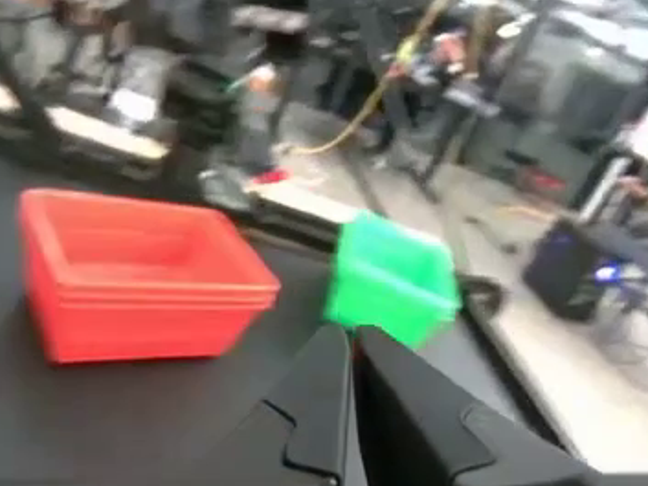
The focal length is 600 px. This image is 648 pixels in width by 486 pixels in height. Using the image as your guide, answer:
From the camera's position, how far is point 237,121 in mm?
630

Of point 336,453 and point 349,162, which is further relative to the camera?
point 349,162

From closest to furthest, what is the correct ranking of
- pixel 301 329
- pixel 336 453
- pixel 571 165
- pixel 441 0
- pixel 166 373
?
pixel 336 453 < pixel 166 373 < pixel 301 329 < pixel 441 0 < pixel 571 165

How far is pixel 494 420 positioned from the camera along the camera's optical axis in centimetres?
7.1

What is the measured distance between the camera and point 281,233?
2.282 ft

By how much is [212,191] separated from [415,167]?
4.267 meters

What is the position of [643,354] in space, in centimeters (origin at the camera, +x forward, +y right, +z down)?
(344.1, 182.5, 64.2)

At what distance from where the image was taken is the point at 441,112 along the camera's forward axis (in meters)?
4.666

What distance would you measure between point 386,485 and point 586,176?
537.2 centimetres

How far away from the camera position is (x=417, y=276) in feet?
2.225

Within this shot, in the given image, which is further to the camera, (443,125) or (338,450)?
(443,125)

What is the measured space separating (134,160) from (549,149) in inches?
187.47

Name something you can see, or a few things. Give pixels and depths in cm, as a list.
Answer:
- green basket (391, 279): 55.7 cm

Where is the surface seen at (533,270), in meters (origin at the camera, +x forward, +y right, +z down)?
(3.780, 1.306, 0.174)

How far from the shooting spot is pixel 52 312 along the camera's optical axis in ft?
1.159

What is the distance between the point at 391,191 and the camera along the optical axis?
432.8 cm

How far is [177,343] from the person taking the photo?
1.321 feet

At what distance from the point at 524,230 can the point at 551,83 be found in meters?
1.162
